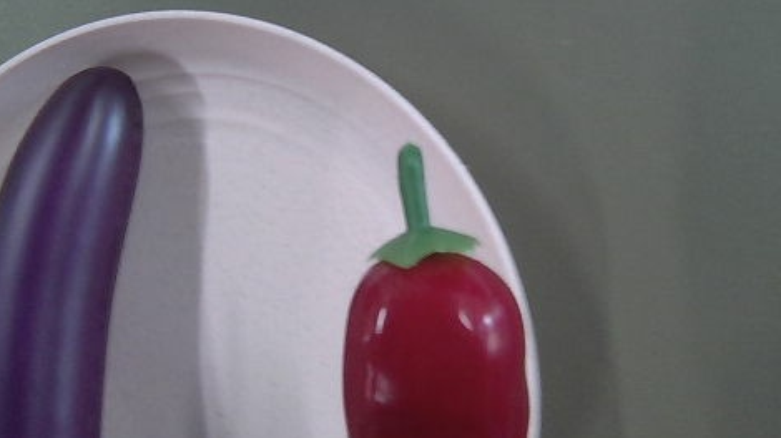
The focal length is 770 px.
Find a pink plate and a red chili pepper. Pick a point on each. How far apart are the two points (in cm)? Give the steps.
Pink plate: pixel (248, 188), depth: about 28.4 cm
Red chili pepper: pixel (437, 408), depth: about 12.2 cm
Gap in the image plane: about 6.6 cm
Depth gap = 28.4 - 12.2 = 16.2 cm
Total distance = sqrt(gap in the image plane^2 + depth gap^2) = sqrt(6.6^2 + 16.2^2) = 17.5 cm
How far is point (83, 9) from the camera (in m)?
0.308
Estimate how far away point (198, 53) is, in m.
0.279
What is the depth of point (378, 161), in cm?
27.1
